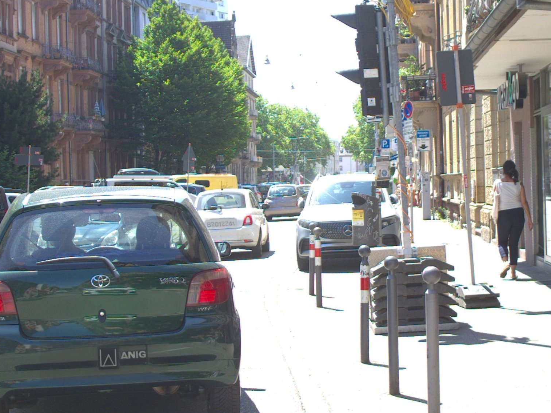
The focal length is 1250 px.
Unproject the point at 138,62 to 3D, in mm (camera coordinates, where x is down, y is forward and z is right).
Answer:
(-9029, 78569, -8680)

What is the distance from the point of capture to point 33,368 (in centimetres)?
662

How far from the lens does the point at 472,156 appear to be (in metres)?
28.4

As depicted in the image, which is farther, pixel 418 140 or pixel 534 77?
pixel 418 140

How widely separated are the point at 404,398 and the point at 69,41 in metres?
70.3

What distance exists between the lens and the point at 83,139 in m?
76.9

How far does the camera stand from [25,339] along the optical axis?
6885 mm

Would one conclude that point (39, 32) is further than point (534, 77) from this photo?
Yes

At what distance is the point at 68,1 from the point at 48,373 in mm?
71300

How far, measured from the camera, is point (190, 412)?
7332mm

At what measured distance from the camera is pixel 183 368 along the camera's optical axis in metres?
7.01

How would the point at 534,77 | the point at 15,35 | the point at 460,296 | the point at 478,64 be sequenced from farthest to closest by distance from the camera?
the point at 15,35, the point at 534,77, the point at 478,64, the point at 460,296

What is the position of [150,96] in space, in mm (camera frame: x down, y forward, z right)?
(-6888, 78423, -7920)

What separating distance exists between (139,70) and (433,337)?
69399 mm

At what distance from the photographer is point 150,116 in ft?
258

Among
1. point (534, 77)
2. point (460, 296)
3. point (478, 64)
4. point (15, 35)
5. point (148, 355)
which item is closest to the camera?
point (148, 355)

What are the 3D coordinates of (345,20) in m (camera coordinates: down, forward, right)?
(-1.86, 12.52, 0.70)

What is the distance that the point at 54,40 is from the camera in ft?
241

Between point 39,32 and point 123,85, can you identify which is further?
point 123,85

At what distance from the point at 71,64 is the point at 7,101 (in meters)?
23.5

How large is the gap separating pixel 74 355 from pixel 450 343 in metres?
5.05

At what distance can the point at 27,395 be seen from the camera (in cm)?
689

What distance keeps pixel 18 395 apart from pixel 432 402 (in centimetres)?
289
